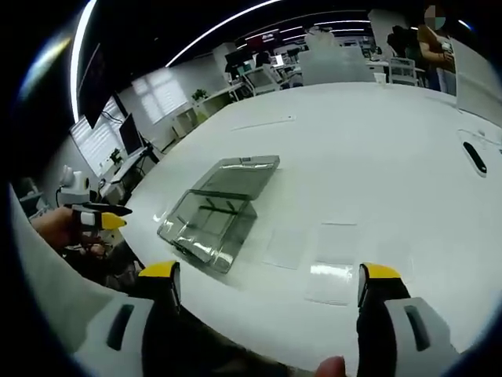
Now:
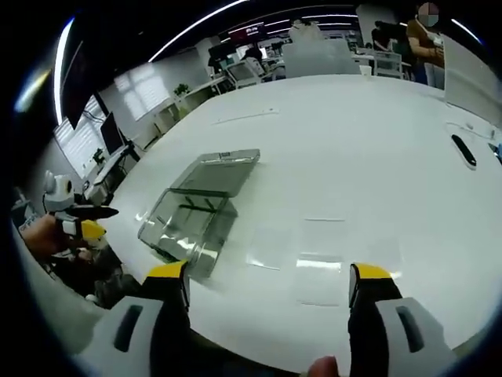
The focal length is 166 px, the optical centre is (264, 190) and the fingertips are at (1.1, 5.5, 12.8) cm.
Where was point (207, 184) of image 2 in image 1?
[228, 187]
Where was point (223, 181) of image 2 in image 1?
[243, 185]
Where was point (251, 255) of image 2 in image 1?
[268, 255]
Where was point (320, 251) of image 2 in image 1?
[334, 254]
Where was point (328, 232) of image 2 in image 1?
[341, 235]
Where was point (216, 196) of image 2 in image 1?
[237, 199]
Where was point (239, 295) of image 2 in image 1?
[256, 292]
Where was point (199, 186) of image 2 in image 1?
[220, 189]
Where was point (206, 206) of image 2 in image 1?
[227, 208]
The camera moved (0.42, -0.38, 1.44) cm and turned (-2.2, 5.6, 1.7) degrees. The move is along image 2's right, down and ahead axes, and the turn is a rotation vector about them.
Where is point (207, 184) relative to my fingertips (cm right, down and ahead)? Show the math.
In image 1: (228, 187)
Lens distortion: small
With the camera's turn undone = (228, 187) rotated by (2.2, -5.6, -1.7) degrees = (210, 182)
Shift in x = 210 − 207 = 3 px, too small to triangulate
Depth ≈ 28.9 cm
Right of the camera ≈ -10.3 cm
Down from the camera ≈ -1.2 cm
From the fingertips = (right, down, depth) − fingertips = (-10.3, -1.2, 28.9) − (1.1, 5.5, 12.8) = (-11.4, -6.7, 16.1) cm
Is that point where the fingertips would close? no
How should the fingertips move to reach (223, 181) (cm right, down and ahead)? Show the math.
In image 1: (243, 185)
Lens distortion: small
With the camera's turn undone = (243, 185) rotated by (2.2, -5.6, -1.7) degrees = (226, 179)
Shift in x = 226 − 223 = 3 px, too small to triangulate
Depth ≈ 28.1 cm
Right of the camera ≈ -7.1 cm
Down from the camera ≈ -1.6 cm
From the fingertips = (right, down, depth) − fingertips = (-7.1, -1.6, 28.1) − (1.1, 5.5, 12.8) = (-8.2, -7.1, 15.3) cm
Is that point where the fingertips would close? no
